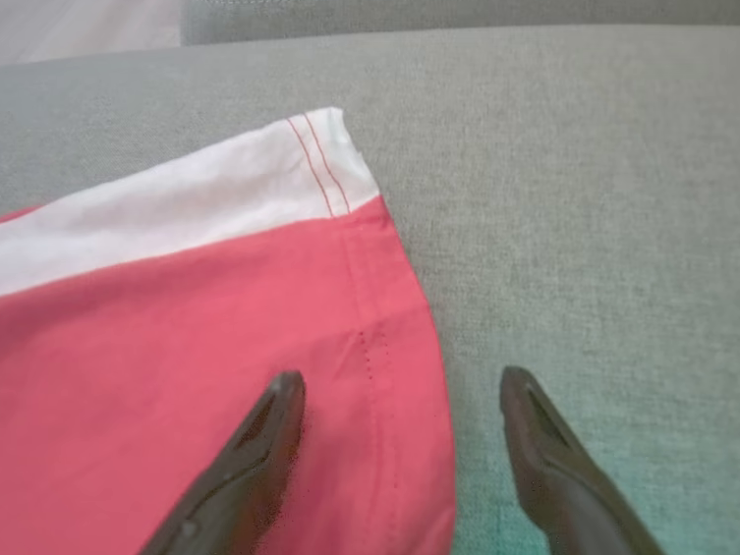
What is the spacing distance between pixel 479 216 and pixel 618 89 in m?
0.09

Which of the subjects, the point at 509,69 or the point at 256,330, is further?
the point at 509,69

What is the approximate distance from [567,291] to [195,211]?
0.12m

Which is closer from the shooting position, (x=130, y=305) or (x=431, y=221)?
(x=130, y=305)

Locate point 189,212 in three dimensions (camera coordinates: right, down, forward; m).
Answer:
(-0.055, -0.019, 0.154)

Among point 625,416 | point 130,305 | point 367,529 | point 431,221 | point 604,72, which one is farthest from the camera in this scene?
point 604,72

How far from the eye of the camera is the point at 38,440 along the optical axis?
0.12 m

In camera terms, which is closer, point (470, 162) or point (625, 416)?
point (625, 416)

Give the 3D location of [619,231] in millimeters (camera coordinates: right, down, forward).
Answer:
(79, -15, 153)

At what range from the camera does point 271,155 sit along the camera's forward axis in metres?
0.16

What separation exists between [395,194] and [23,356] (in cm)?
12.4

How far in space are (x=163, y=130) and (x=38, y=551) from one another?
0.17m

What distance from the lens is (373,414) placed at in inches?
4.30

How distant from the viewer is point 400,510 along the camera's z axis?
97mm

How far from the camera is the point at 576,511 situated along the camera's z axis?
0.220 ft

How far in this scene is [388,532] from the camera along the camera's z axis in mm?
95

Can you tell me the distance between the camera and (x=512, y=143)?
0.19 meters

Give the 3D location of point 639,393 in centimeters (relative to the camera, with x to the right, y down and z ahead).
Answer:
(7.1, 3.0, 12.1)

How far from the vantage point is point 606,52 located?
22.0 cm

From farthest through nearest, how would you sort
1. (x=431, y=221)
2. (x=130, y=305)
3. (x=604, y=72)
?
(x=604, y=72)
(x=431, y=221)
(x=130, y=305)

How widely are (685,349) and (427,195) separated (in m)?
0.09

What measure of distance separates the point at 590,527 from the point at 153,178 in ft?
0.49

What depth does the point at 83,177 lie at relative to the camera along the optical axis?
0.21m
